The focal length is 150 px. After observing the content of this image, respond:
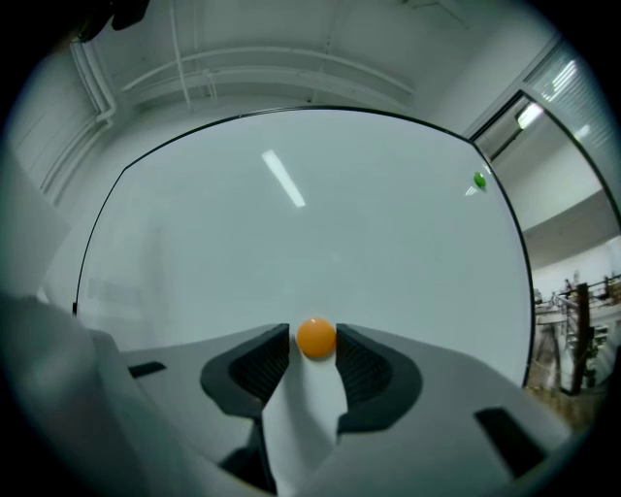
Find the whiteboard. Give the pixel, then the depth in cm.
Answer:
(291,234), 14.6 cm

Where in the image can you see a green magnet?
(479,181)

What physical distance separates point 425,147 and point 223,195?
34.3 centimetres

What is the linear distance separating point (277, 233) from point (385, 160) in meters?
0.183

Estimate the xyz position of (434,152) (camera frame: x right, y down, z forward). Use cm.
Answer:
(22.1, -17.4, 18.9)

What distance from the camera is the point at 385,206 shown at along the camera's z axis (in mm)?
153

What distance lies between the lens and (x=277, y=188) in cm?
16.7

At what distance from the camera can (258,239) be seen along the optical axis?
14.6cm

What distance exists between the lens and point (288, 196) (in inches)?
6.38

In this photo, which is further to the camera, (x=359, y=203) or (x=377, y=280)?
(x=359, y=203)

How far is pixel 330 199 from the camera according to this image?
0.158m

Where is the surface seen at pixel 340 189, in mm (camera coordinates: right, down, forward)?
(33, -69, 163)

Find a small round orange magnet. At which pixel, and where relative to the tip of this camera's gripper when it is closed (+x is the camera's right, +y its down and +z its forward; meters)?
(317, 337), offset (0.012, 0.016, -0.002)

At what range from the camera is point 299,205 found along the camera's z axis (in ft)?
0.517

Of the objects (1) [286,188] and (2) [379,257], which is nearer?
(2) [379,257]

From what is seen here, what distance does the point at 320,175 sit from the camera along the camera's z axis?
17.1cm

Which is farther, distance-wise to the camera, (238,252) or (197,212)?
(197,212)

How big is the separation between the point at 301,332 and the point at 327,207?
0.124 metres

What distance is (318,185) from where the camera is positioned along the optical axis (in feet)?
0.543

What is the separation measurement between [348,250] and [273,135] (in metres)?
0.233
